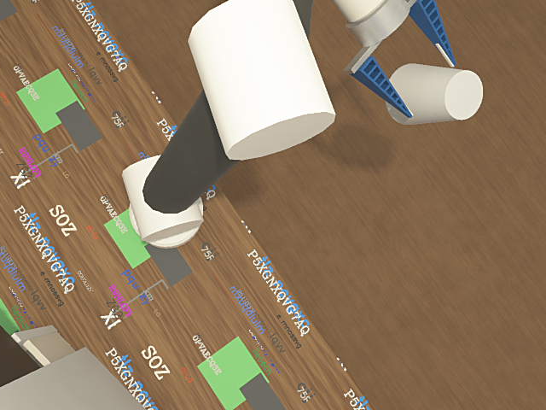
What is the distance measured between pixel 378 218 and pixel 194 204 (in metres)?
1.021

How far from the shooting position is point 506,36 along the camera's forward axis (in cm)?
174.7

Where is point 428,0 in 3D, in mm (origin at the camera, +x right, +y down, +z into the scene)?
(165, -217, 540)

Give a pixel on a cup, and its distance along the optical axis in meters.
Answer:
(435, 93), 0.542 meters

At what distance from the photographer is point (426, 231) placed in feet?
5.161

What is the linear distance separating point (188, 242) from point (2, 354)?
32.8cm

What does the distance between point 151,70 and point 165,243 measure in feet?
3.156

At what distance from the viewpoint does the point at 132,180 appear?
0.612 m

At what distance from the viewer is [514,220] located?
1626 mm

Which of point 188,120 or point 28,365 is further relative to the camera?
point 28,365

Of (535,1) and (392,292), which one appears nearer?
(392,292)

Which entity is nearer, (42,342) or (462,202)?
(42,342)

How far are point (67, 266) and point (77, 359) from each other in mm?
156

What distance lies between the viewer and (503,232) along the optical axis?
5.293ft

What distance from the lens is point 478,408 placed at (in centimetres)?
149.9

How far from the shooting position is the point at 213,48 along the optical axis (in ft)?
1.104

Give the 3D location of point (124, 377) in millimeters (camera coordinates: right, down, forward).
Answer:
(-216, 252, 710)

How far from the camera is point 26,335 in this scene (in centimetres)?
57.4
